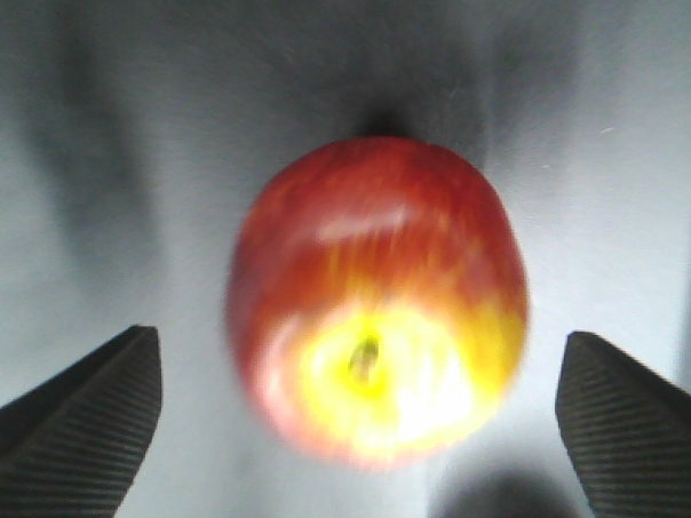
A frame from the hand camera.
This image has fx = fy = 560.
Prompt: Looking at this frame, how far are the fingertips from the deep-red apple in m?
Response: approximately 0.020 meters

